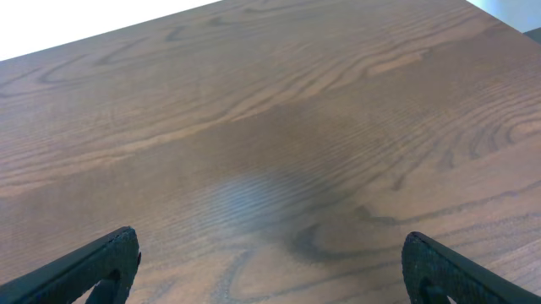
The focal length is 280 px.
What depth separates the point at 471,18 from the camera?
483 mm

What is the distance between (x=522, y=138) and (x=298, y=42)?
34.9 centimetres

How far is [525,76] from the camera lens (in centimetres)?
39.5

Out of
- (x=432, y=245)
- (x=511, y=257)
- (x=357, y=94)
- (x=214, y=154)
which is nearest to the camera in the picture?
(x=432, y=245)

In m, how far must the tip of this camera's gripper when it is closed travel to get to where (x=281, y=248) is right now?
0.21

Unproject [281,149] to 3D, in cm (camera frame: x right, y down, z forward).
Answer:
(1.7, -0.1, 35.9)

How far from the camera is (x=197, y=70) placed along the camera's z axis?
467 millimetres

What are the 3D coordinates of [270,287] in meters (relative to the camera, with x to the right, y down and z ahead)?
(0.002, 0.134, 0.268)

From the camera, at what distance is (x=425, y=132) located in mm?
355

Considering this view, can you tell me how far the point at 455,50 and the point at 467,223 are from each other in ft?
0.98

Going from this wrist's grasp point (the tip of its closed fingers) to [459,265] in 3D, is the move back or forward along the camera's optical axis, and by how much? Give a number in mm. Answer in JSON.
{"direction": "back", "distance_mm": 26}

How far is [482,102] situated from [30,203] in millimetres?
614

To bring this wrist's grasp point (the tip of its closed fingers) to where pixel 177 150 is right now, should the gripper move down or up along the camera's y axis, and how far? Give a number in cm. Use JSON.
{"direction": "up", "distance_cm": 3.5}

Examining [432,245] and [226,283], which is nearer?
[432,245]

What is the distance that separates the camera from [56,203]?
1.126 feet

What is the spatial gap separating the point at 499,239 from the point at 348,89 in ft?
0.83

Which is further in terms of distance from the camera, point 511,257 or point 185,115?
point 185,115

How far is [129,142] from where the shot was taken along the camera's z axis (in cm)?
38.9

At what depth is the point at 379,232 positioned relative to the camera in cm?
28.9

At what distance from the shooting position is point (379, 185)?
1.045 feet

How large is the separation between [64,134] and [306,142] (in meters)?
0.36

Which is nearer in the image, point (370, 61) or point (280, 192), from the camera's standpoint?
point (280, 192)

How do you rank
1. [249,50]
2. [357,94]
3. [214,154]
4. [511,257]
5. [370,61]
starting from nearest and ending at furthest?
[511,257]
[214,154]
[357,94]
[370,61]
[249,50]

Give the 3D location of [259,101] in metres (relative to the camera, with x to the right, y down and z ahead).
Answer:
(-0.013, -0.074, 0.412)

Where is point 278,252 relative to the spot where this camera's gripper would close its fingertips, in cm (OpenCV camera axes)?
(1.1, 7.1, 19.1)

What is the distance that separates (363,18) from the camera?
512 mm

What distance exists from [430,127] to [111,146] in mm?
439
